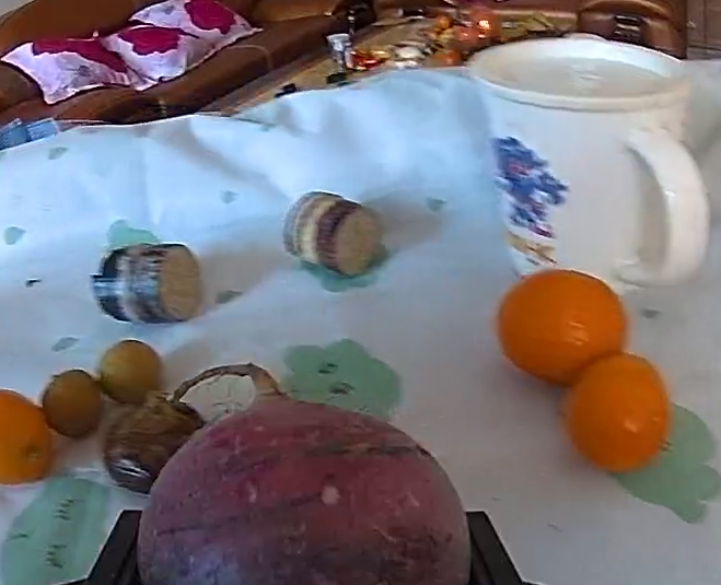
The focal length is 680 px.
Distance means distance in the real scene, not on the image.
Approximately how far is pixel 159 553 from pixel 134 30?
2.902m

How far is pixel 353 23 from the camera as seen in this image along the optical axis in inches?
132.06

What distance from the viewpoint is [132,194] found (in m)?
0.378

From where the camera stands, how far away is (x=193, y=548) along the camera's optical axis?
0.084 m

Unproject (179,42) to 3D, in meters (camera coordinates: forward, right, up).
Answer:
(2.608, -0.730, 1.060)

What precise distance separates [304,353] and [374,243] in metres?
0.079

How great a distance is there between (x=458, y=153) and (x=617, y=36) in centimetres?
295.0

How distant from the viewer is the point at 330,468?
0.090 meters

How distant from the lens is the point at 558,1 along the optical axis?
296.2cm

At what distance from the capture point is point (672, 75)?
0.260 metres

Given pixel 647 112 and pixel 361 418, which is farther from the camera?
pixel 647 112

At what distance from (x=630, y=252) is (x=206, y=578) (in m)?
0.244

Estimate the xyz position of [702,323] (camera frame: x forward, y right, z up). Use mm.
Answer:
(261, 146, -10)

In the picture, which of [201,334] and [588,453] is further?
[201,334]

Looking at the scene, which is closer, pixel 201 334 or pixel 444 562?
pixel 444 562

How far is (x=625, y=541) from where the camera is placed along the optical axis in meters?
0.181

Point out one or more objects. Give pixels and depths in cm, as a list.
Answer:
- round purple-red fruit (305,547): 8.2 cm
- small orange (8,437): 21.9 cm
- white mug (593,170): 25.1 cm

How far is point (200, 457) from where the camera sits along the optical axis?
3.71 inches
